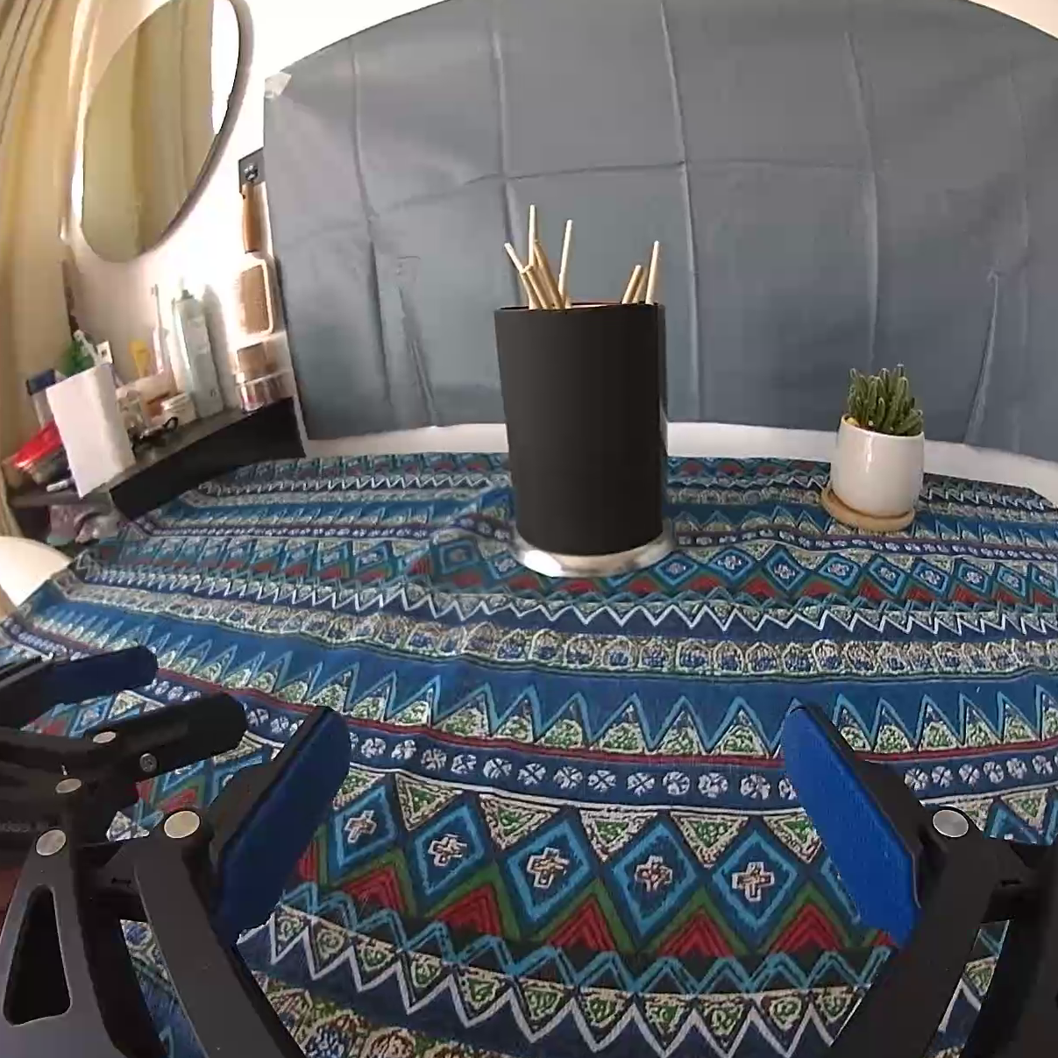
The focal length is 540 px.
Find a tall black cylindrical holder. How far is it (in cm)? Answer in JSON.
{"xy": [582, 372], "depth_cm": 28.9}
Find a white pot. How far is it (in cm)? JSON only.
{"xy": [878, 472], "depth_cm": 35.0}
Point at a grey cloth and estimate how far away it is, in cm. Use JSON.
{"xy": [864, 171], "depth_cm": 40.0}
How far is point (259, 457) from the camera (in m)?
0.69
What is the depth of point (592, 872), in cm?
16.4
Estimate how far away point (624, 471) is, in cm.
32.1
